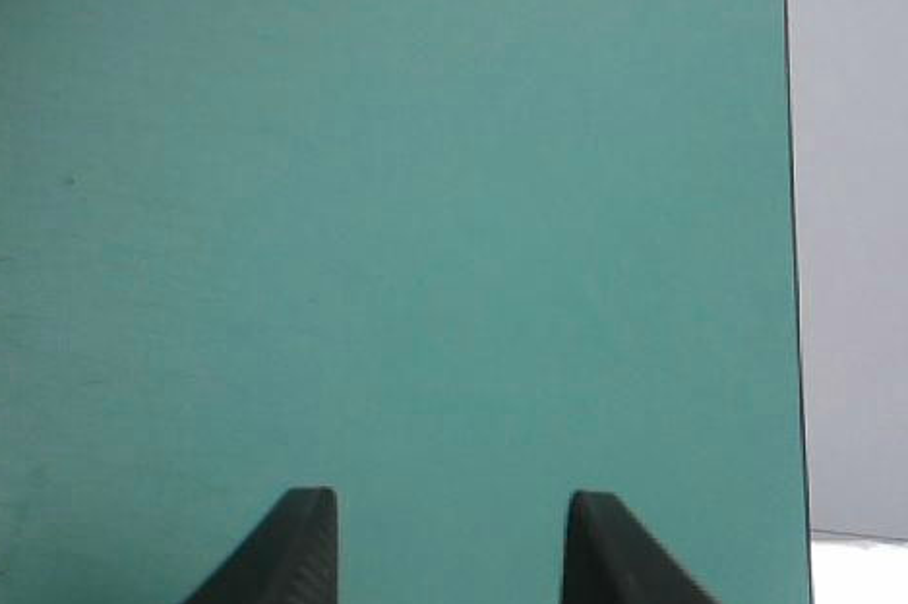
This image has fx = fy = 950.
Looking down the gripper's axis, the fingertips are behind the bare cover at (310,179) by 11.2 inches.
The off-center distance of the bare cover at (310,179) from the gripper centerline is 2.2 inches to the left.
